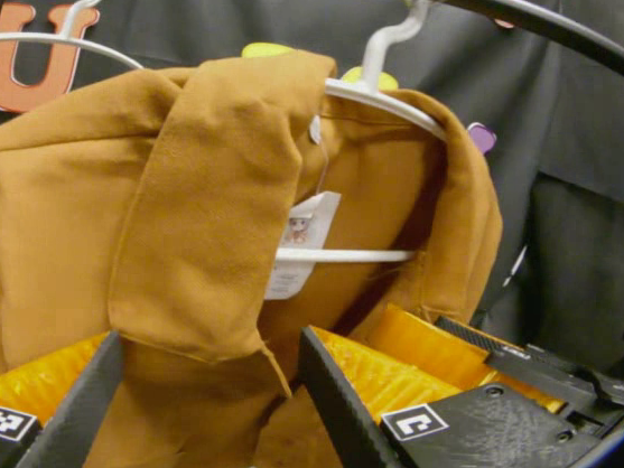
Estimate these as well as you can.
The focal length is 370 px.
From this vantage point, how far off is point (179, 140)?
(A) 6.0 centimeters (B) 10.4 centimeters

(B) 10.4 centimeters

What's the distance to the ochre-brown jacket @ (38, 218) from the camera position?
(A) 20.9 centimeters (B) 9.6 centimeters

(B) 9.6 centimeters

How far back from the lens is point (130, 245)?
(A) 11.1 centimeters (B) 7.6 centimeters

(A) 11.1 centimeters

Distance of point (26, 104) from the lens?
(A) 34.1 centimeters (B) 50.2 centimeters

(B) 50.2 centimeters

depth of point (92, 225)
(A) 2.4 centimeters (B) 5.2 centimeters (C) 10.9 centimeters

(C) 10.9 centimeters

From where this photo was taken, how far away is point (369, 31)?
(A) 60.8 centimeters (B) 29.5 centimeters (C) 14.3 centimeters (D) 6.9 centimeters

(A) 60.8 centimeters

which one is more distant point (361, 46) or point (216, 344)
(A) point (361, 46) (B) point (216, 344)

(A) point (361, 46)

